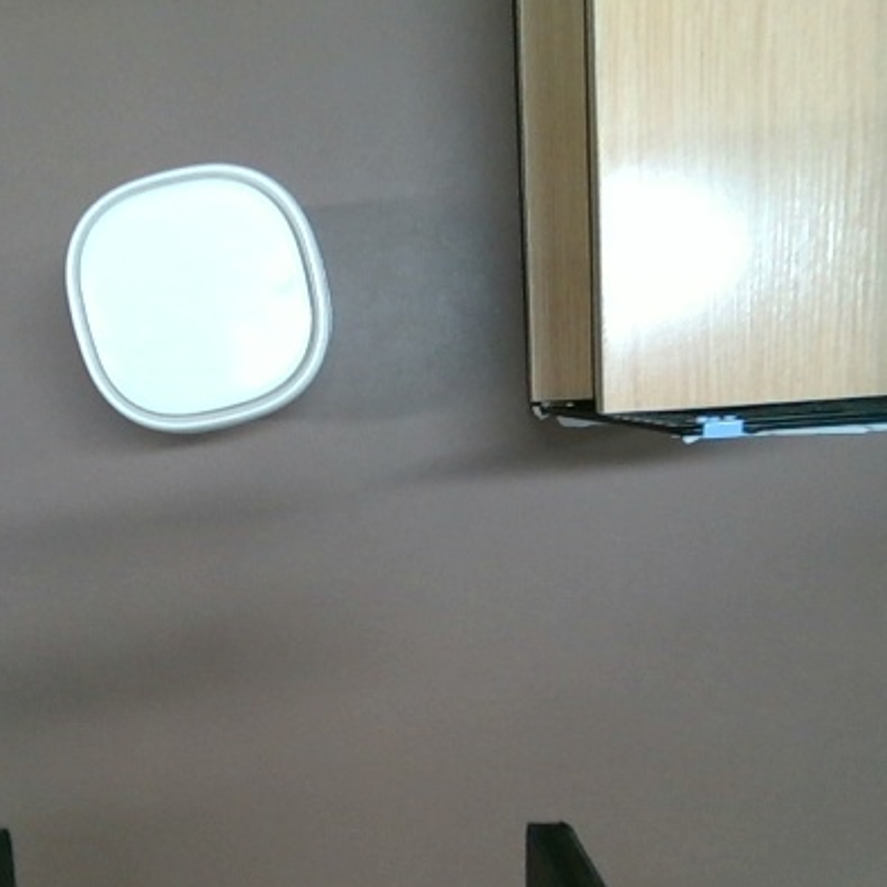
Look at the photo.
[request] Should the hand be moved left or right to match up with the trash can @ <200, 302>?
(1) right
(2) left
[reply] 2
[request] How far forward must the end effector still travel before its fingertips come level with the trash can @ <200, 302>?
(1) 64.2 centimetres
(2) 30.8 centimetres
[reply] 2
